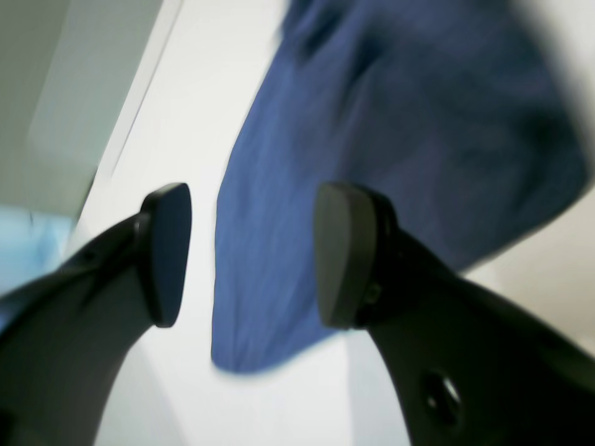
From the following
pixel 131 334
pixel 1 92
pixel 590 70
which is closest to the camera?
pixel 131 334

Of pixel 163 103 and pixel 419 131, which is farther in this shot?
pixel 163 103

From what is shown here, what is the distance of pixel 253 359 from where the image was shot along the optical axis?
0.225 metres

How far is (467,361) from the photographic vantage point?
2.54 inches

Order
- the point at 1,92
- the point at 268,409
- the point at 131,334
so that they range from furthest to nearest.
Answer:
the point at 1,92 → the point at 268,409 → the point at 131,334

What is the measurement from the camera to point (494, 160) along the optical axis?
0.156 metres

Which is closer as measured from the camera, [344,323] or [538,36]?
[344,323]

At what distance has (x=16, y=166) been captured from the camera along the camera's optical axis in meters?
0.406

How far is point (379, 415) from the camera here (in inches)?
6.60

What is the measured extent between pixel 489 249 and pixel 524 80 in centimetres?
7.6

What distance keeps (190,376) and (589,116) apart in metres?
0.293

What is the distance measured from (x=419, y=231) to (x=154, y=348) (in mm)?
273

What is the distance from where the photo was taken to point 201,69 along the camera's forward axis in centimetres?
35.8

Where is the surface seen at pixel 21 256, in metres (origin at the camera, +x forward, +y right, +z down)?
(0.551, -0.490, 0.059)

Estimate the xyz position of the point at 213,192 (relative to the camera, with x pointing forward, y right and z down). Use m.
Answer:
(0.298, -0.076, -0.028)

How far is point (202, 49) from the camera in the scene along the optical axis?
36.3cm

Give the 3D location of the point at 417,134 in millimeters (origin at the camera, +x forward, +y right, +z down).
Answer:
(183, 62, -46)

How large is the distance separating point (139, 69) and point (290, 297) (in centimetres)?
40.1

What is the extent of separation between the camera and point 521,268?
0.464 ft

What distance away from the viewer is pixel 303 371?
0.659ft

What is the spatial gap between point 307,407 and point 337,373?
30mm

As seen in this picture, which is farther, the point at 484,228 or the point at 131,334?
the point at 484,228

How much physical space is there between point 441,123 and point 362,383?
0.454 feet
